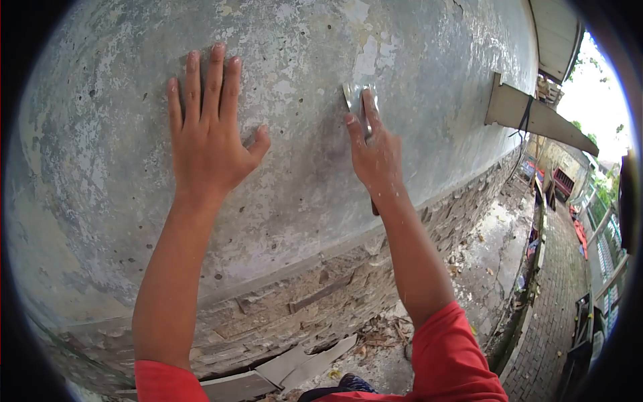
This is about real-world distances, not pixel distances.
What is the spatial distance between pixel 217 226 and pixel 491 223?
11.087 ft

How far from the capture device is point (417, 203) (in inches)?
23.55

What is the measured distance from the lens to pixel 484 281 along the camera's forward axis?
5.157ft

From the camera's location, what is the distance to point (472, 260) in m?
1.81

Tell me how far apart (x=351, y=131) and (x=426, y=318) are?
0.929 feet

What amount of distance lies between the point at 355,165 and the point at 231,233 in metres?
0.21

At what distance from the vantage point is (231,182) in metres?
0.21

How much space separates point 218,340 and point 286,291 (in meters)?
0.26

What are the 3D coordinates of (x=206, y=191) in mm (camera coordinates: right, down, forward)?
(-114, -10, 181)

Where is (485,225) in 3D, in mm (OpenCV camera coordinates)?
(2349, 343, 2247)

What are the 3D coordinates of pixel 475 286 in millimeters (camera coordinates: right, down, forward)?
(1574, 863, 1536)

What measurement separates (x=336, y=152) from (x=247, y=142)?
5.53 inches

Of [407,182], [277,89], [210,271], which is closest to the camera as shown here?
[277,89]

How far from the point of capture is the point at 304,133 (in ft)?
0.87

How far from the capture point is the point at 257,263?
1.173 ft

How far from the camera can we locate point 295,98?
229 mm

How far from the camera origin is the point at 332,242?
45.1cm

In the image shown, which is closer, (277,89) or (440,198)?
(277,89)

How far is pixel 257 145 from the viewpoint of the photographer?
0.21 metres

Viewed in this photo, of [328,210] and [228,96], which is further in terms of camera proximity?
[328,210]

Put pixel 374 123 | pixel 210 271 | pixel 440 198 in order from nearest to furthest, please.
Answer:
pixel 374 123 → pixel 210 271 → pixel 440 198

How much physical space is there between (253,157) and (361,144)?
138 millimetres

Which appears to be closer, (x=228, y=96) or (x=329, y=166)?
(x=228, y=96)
